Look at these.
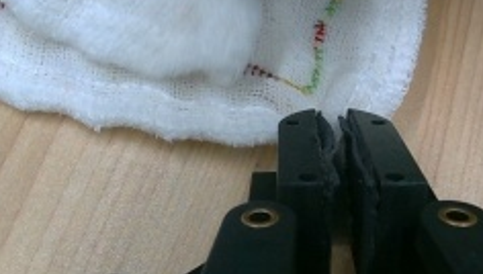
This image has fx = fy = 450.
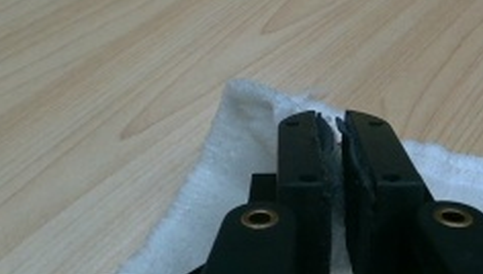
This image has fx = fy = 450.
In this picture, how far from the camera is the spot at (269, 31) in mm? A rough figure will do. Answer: 201 mm
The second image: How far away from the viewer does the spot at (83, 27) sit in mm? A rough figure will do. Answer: 204 mm
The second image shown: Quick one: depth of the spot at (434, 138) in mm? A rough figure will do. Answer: 168 mm
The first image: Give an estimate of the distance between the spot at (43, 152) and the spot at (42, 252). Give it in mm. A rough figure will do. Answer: 27 mm
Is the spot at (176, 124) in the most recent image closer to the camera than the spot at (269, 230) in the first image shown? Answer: no
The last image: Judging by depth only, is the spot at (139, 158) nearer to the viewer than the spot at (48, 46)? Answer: yes
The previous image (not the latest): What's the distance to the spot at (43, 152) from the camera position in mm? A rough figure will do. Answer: 124 mm
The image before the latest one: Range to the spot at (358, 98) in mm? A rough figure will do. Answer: 105 mm
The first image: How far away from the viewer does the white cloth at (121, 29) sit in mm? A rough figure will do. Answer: 124 mm
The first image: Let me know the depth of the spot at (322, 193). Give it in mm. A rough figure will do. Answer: 67 mm
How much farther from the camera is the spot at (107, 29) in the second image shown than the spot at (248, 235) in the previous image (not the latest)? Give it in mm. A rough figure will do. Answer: 141 mm
